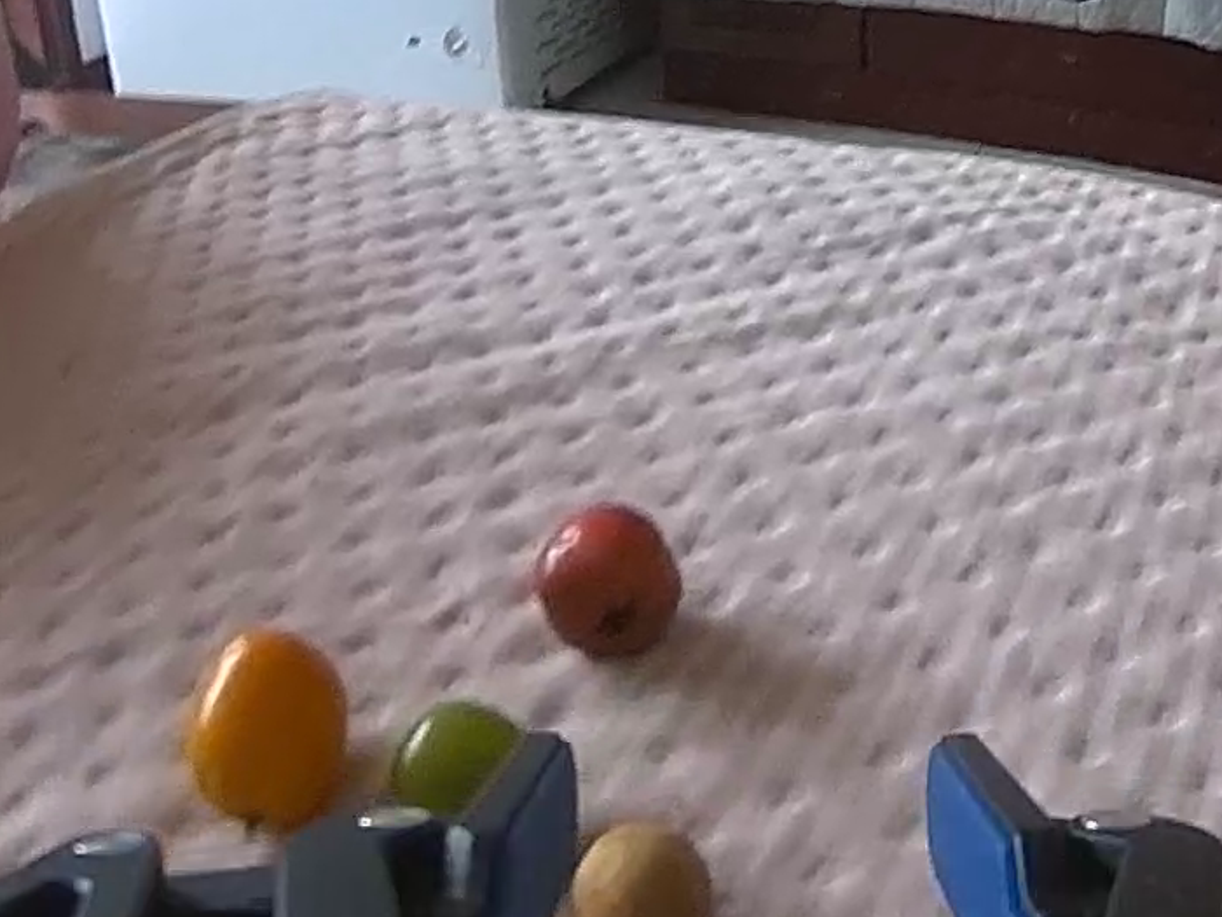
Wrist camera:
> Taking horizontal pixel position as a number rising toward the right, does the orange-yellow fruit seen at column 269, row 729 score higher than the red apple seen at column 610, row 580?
no
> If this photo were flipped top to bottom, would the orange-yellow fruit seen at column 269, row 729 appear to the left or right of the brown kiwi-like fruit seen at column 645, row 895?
left
